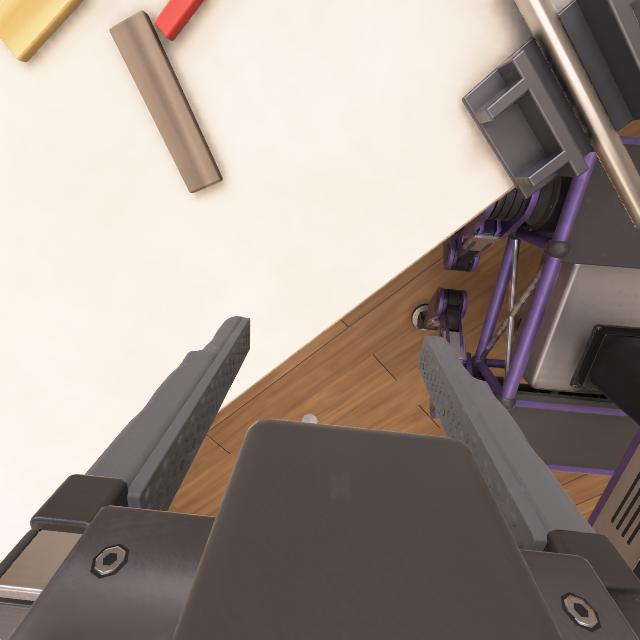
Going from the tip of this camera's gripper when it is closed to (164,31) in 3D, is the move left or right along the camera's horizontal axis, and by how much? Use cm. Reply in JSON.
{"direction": "left", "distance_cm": 13.6}

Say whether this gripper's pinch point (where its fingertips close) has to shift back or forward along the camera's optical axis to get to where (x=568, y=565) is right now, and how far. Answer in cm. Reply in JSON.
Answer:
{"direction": "back", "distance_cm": 11.2}

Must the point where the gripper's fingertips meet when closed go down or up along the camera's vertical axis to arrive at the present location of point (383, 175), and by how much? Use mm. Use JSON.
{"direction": "up", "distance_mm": 149}

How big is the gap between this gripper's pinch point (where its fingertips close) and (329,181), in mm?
227

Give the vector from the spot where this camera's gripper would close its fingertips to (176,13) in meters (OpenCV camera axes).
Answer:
(-0.124, -0.260, 0.119)

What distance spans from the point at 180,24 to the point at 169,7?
0.040ft

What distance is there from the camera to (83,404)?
0.47 m

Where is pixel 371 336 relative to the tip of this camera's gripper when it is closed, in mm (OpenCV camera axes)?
(172, 47, 1061)

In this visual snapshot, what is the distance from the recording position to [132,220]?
369 millimetres

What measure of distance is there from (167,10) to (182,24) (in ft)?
0.04

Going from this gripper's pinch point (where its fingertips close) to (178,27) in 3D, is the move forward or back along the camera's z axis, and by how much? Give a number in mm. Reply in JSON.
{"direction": "forward", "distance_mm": 126}

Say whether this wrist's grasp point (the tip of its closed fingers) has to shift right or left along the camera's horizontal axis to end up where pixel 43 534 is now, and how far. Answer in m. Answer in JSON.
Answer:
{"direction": "left", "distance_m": 0.056}

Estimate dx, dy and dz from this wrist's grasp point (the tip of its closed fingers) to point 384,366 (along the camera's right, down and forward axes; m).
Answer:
(0.226, 0.157, 1.106)

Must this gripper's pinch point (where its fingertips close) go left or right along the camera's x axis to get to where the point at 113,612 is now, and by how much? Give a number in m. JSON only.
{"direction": "left", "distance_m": 0.034}

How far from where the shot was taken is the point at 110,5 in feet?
0.97

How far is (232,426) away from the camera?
56.16 inches

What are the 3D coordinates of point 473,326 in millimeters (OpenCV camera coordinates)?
(518, 22, 1193)

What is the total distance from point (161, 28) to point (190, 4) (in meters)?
0.03

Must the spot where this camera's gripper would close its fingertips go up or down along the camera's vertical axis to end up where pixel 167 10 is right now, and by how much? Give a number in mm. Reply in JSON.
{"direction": "up", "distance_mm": 262}

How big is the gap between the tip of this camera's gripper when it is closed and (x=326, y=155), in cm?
23.5
